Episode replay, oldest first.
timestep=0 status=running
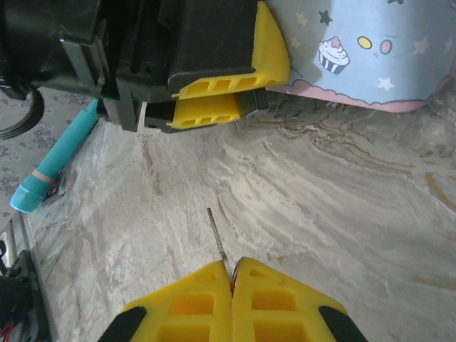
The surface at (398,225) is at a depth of 5in.
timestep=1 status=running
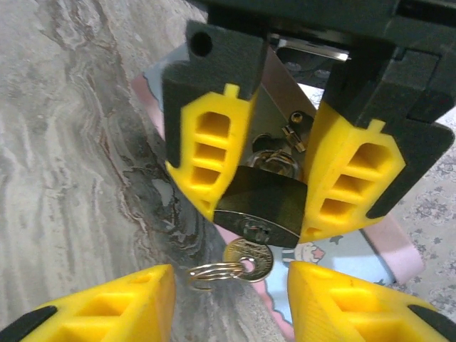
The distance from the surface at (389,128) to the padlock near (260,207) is 2in.
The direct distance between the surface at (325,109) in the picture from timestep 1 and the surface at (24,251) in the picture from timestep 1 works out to 5in.
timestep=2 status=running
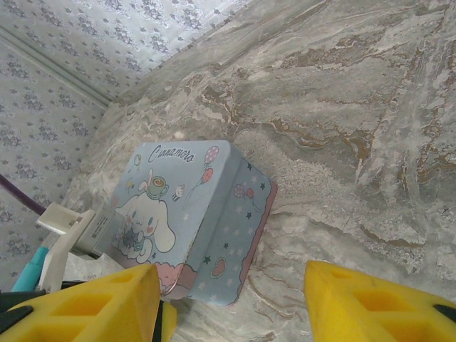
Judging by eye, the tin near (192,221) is 8in from the camera.
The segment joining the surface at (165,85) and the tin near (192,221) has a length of 18in.
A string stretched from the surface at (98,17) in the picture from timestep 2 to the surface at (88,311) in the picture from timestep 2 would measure 28in.
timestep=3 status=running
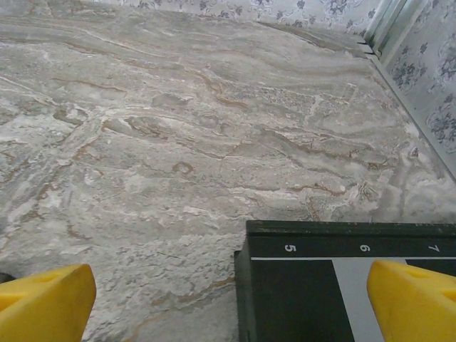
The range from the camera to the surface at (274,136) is 10in.
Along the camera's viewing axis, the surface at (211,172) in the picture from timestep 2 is 9in out.
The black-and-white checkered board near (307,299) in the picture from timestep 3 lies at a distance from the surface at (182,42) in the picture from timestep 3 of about 12in.
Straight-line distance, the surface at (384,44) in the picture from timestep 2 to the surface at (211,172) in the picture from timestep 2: 8in.
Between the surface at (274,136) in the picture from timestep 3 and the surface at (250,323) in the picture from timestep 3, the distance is 6in.
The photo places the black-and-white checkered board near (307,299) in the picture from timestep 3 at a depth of 5in.
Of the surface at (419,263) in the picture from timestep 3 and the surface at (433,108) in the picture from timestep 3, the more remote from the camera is the surface at (433,108) in the picture from timestep 3.
